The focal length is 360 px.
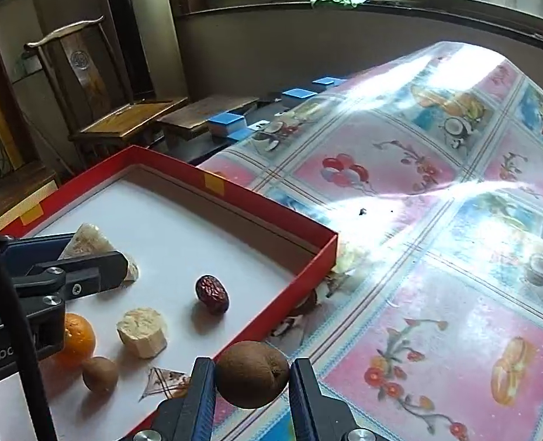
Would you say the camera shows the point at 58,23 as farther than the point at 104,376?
Yes

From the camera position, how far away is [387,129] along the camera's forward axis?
1.219ft

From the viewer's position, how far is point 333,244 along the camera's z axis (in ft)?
0.773

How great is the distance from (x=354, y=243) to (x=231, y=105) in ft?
4.226

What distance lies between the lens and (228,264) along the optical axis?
26.0cm

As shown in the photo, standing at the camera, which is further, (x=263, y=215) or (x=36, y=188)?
(x=36, y=188)

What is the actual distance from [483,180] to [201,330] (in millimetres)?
320

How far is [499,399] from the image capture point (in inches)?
6.31

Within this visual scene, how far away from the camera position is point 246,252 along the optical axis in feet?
0.879

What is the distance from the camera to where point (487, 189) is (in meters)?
0.327

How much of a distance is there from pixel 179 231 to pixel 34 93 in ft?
5.983

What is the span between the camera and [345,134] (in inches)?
14.58

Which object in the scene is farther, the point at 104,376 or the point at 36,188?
the point at 36,188

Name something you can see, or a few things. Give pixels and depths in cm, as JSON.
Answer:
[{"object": "worktop", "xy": [448, 361], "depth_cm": 18.6}]

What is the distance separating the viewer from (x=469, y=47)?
1.592ft

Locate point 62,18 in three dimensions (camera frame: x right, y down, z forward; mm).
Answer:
(-1014, -1091, 1408)

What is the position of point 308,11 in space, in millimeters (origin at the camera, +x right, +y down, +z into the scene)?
(171, -901, 1356)

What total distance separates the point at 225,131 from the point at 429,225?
26.1cm
